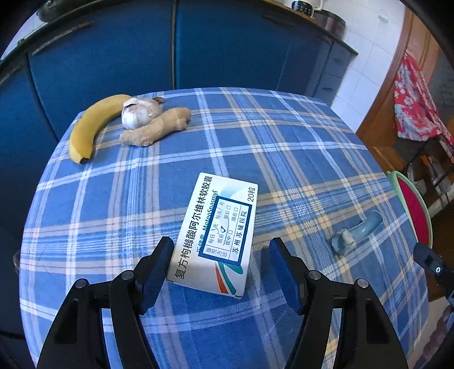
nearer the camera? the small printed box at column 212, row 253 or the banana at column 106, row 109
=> small printed box
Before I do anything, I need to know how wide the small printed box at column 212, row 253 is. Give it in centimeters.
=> 5.0
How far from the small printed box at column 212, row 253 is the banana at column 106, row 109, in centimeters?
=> 24.4
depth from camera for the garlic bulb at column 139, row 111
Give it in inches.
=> 7.1
